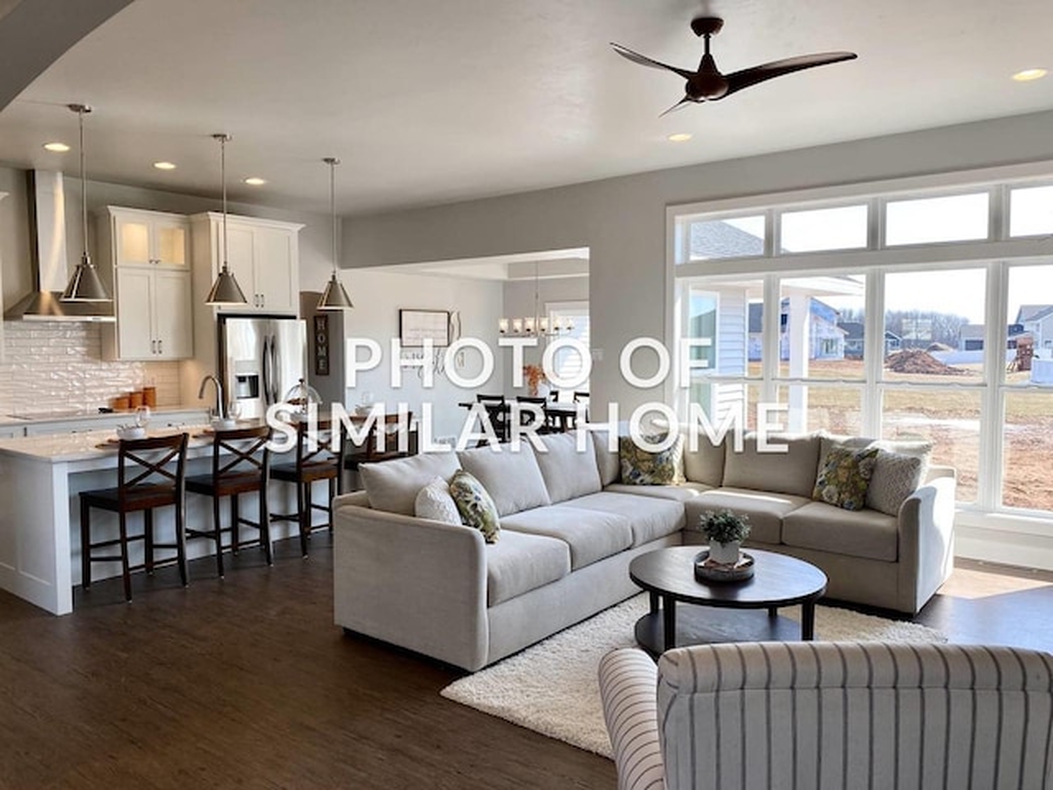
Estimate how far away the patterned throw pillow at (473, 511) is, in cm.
402.0
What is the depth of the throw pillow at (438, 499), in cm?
385.2
